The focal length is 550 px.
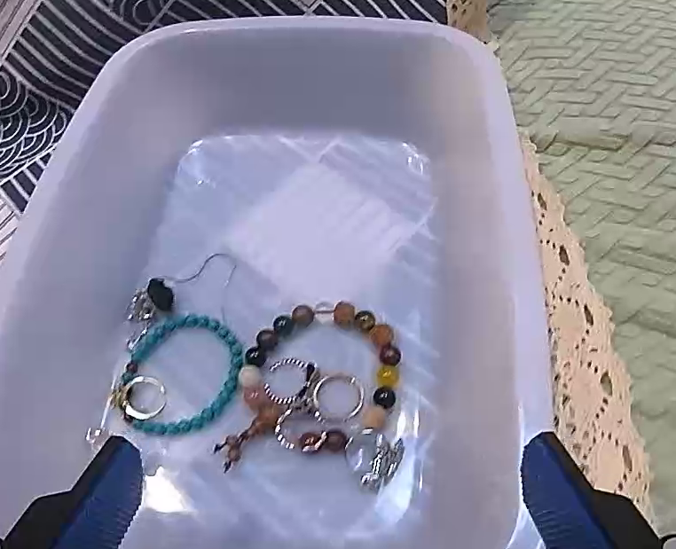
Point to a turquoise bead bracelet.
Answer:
(189,326)

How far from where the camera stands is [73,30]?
0.285 metres

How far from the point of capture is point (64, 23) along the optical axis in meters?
0.282

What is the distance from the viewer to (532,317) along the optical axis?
17.8 centimetres

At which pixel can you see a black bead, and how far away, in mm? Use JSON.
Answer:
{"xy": [160, 293], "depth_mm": 255}

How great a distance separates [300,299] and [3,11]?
0.266 metres

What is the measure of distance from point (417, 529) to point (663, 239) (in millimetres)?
162

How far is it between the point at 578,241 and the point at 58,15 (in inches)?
12.61

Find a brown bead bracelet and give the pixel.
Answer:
(331, 313)

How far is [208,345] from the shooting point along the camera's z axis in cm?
25.0

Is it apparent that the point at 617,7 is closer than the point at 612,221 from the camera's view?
No

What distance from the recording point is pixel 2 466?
0.166 meters

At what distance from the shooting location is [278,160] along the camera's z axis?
312 millimetres

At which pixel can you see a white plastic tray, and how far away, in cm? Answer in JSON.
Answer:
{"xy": [295, 43], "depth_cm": 28.3}

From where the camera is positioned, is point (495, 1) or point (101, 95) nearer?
point (101, 95)

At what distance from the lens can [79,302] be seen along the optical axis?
0.227 meters

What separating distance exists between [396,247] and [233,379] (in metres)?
0.105

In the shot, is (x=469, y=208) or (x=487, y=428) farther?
(x=469, y=208)

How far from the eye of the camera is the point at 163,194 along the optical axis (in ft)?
0.977

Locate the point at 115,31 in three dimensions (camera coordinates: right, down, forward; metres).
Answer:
(-0.134, -0.149, 0.290)

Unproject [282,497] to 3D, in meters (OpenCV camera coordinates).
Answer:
(-0.023, 0.092, 0.212)
